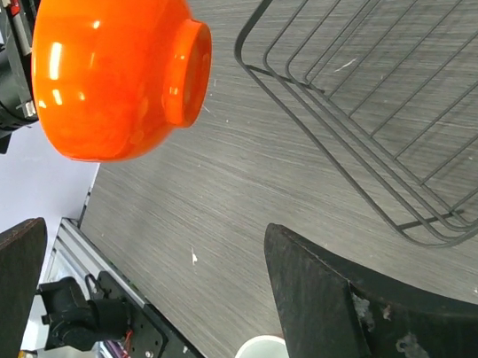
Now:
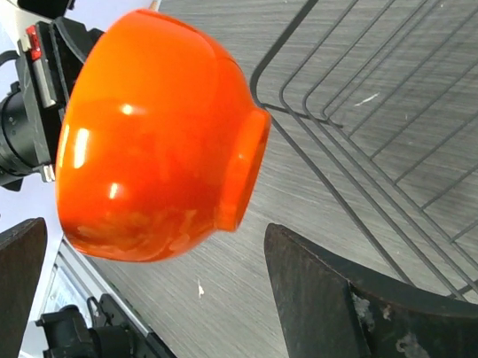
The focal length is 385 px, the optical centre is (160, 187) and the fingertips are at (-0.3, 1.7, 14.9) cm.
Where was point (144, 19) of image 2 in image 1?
out of view
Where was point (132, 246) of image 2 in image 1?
[103, 142]
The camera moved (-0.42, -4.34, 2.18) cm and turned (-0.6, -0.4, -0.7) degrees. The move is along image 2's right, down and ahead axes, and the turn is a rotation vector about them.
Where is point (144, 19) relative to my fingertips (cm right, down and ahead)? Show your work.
In image 1: out of view, so can't triangulate
Depth ≈ 13.6 cm
Right of the camera = (x - centre x) · depth / focal length = (144 - 160) · 13.6 / 385 = -0.6 cm
Down from the camera = (y - centre y) · depth / focal length = (19 - 187) · 13.6 / 385 = -5.9 cm
Offset = (right, down, depth) - fingertips = (-0.6, -5.9, 13.6) - (-0.3, 1.7, 14.9) = (-0.3, -7.6, -1.3) cm
Between the fingers? no
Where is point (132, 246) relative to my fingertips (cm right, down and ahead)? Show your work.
In image 1: (103, 142)
Lens distortion: small
Without the rotation = (103, 142) rotated by (0.6, 0.4, 0.7) degrees = (106, 137)
Disparity in y = 137 - 246 = -109 px
Pixels from centre = 137 - 187 = -50 px
Depth = (focal length · move down - pixels from centre · move ahead) / disparity = (385 · (-4.34) - (-50) · 2.18) / (-109) = (-1670.9 - (-109)) / (-109) = -1561.9 / (-109) = 14.3 cm
Right of the camera = (x - centre x) · depth / focal length = (132 - 160) · 14.3 / 385 = -1.0 cm
Down from the camera = (y - centre y) · depth / focal length = (246 - 187) · 14.3 / 385 = 2.2 cm
Offset = (right, down, depth) - fingertips = (-1.0, 2.2, 14.3) - (-0.3, 1.7, 14.9) = (-0.7, 0.5, -0.6) cm
Between the fingers? yes
